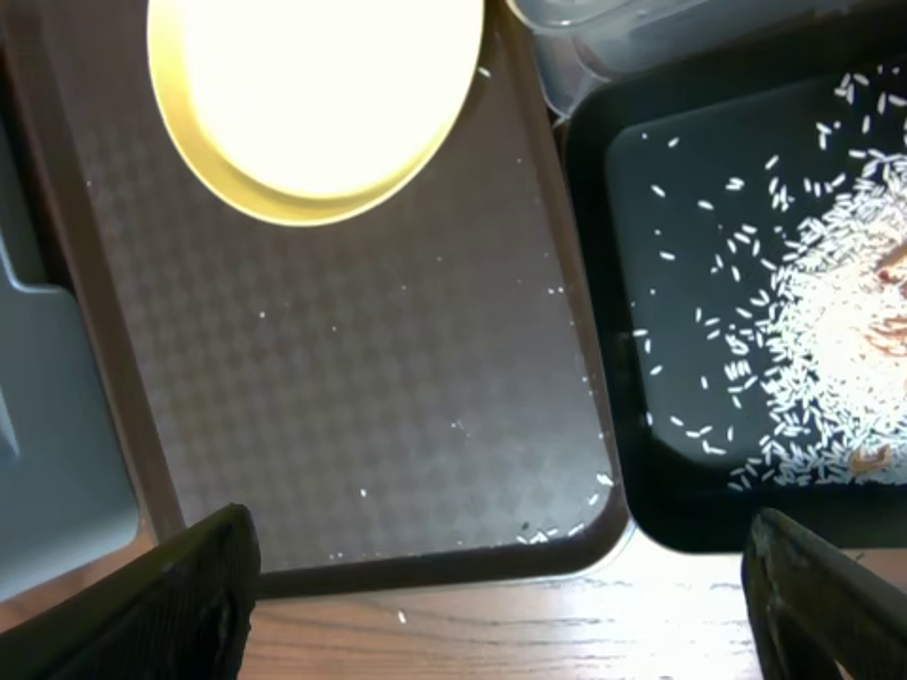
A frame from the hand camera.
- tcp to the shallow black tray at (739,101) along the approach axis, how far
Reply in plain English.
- Still 19 cm.
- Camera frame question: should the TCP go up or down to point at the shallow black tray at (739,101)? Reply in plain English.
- Looks like up.
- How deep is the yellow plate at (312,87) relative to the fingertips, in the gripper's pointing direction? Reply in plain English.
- 26 cm or so.
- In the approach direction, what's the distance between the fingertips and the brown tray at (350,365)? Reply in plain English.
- Estimated 22 cm.
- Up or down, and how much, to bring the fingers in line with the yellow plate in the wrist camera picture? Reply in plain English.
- I'd say 6 cm up.
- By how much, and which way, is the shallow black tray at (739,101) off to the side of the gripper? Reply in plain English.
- Just about 10 cm right.
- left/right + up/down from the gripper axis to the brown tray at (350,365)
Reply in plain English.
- Move the gripper 8 cm left and 8 cm down.
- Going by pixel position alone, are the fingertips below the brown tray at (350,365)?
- Yes.
